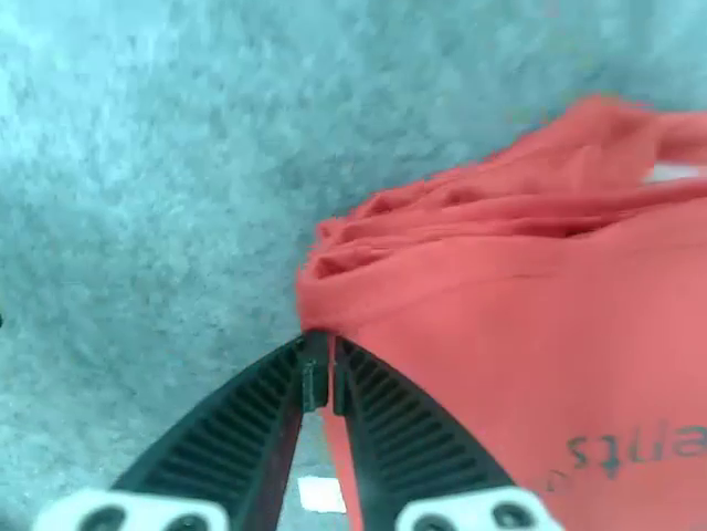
Say how far the spot at column 188, row 135 is from the red shirt @ column 530, row 333.
Answer: around 119 mm
does the camera sit more than 80 mm from the spot at column 188, row 135
(yes/no)
Answer: yes
the depth at the red shirt @ column 530, row 333?
Answer: around 157 mm
please estimate depth for the spot at column 584, row 210
Answer: around 138 mm
camera to the spot at column 524, row 314 distance pls
Answer: around 155 mm
How far from the camera would you say the spot at column 438, row 32 is?
Answer: around 128 mm
Of the spot at column 664, row 349 and the spot at column 487, row 466, which lies nearer to the camera?
Answer: the spot at column 487, row 466
